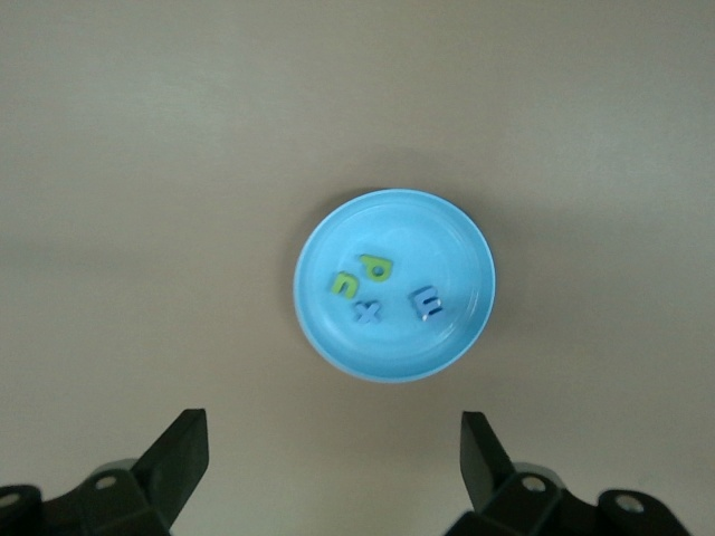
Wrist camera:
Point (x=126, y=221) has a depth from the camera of 16.9 inches.
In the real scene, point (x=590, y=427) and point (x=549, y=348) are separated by 4.8 inches, point to point.
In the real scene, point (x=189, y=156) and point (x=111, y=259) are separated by 5.3 inches, point to point.
